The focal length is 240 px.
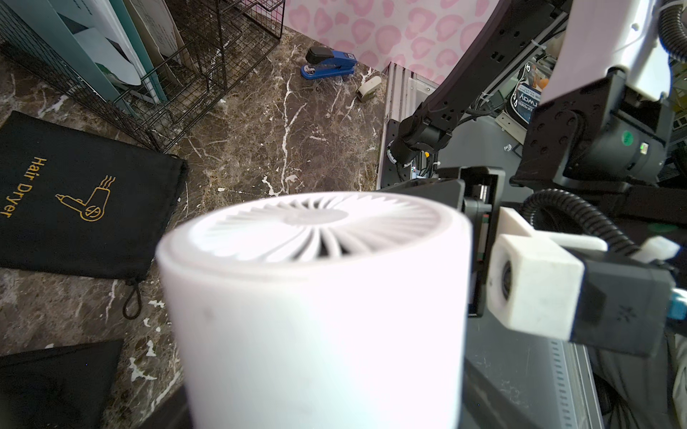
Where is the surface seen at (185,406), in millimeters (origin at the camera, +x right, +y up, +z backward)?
(-38, -46, -61)

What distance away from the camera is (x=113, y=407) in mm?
304

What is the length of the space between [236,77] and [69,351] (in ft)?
1.66

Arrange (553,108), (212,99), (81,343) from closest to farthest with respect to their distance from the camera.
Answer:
(553,108)
(81,343)
(212,99)

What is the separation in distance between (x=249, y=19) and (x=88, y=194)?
509mm

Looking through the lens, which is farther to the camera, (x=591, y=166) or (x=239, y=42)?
(x=239, y=42)

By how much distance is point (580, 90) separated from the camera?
0.19 metres

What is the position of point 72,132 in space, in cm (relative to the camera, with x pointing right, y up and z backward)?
(-41.7, 12.1, -38.1)

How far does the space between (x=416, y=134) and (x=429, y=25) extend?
36.8cm

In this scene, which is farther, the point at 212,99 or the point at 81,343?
the point at 212,99

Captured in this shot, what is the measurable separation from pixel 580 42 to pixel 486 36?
0.16m

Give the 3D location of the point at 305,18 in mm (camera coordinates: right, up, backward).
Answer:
(-82, 511, -670)

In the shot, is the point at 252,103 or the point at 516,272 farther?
the point at 252,103

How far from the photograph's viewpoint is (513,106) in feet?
2.47

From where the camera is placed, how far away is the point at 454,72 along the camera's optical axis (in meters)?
0.39

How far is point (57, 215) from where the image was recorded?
34.7 cm

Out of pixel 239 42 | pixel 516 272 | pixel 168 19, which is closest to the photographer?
pixel 516 272

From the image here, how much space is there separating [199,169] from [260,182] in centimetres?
10.8

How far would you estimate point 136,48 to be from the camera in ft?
1.15

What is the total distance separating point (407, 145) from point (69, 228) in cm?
58.8

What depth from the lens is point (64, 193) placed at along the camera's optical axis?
35.9cm

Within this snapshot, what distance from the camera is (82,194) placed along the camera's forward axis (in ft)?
1.21

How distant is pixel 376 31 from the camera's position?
0.66 meters
